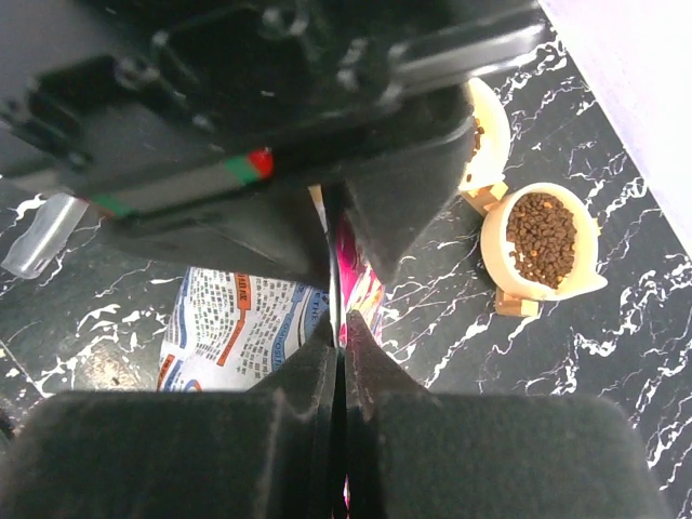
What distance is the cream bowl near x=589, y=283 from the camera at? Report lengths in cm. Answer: 44.7 centimetres
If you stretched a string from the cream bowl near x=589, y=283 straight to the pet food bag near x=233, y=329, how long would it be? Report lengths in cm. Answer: 38.9 centimetres
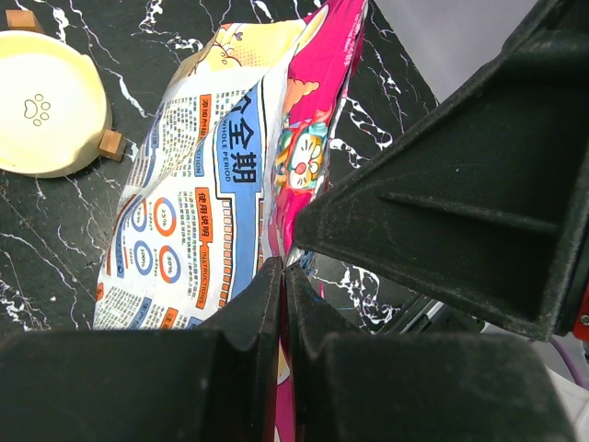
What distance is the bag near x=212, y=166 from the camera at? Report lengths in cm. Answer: 18.7 centimetres
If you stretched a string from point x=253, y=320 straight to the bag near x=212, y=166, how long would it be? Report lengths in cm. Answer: 12.0 centimetres
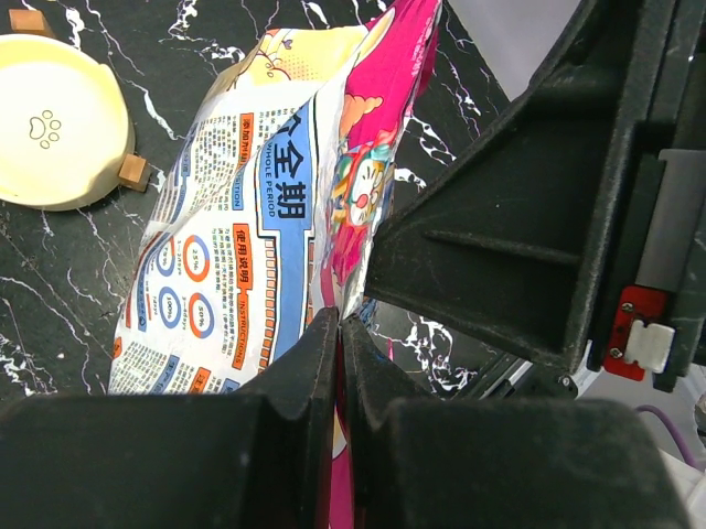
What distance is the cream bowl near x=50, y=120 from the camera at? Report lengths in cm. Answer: 34.3 centimetres
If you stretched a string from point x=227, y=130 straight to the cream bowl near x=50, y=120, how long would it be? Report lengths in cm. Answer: 20.5 centimetres
